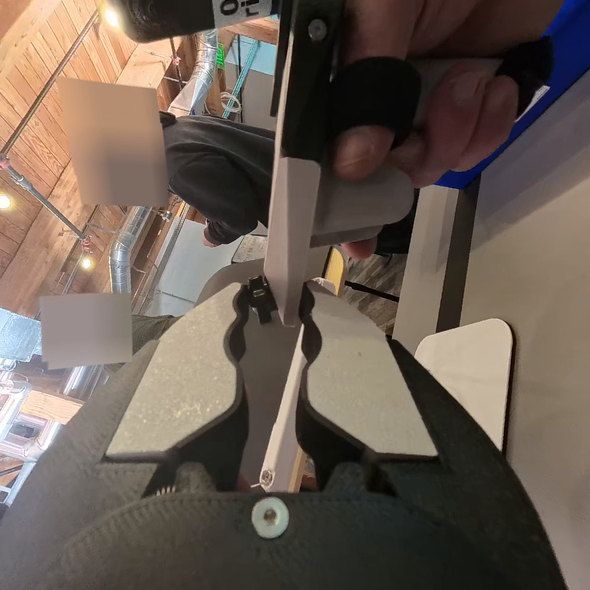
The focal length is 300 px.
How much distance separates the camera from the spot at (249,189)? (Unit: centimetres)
109.6 cm

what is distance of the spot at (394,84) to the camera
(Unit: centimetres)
11.1 cm

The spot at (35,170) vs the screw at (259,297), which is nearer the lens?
the screw at (259,297)

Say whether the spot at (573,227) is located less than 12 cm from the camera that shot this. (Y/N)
N

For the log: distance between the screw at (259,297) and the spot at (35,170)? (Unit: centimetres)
366.5 cm

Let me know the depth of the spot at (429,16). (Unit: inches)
4.7 in

